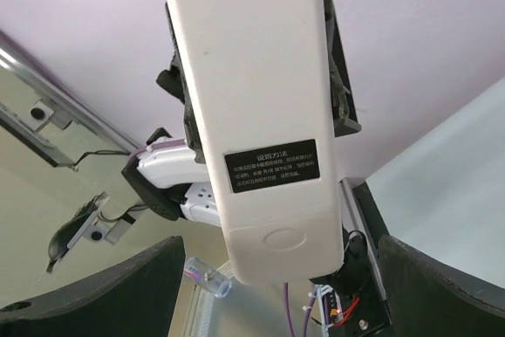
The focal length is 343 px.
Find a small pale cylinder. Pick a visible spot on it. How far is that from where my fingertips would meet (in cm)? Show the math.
Where the fingertips would meet: pixel (280, 242), depth ≈ 14.9 cm
Small pale cylinder: pixel (207, 276), depth ≈ 86.9 cm
Ahead = object depth - fingertip depth = 86.9 - 14.9 = 72.0 cm
Right of the fingertips ≈ -19.0 cm
Down from the fingertips ≈ 16.9 cm
Total distance = sqrt(ahead^2 + right^2 + down^2) = sqrt(72.0^2 + (-19.0)^2 + 16.9^2) = 76.4 cm
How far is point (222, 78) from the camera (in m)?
0.115
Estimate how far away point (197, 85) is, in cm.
11.5
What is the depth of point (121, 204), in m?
0.827
